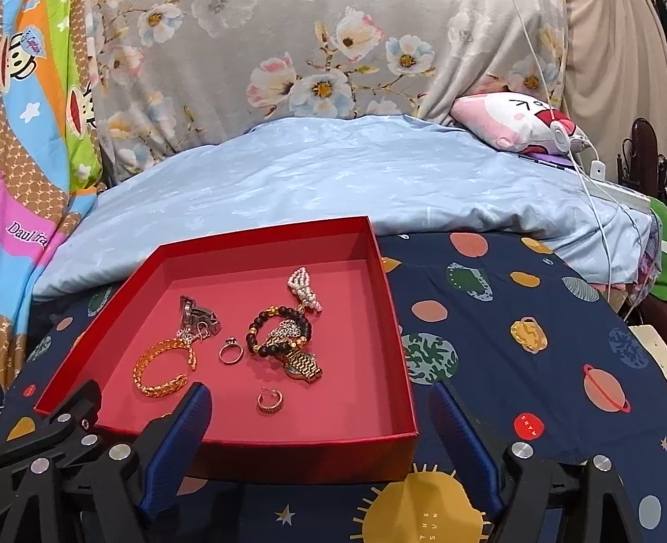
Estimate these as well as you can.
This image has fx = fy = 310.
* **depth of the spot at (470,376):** 7.5 inches
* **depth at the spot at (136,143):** 37.2 inches
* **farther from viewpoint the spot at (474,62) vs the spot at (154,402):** the spot at (474,62)
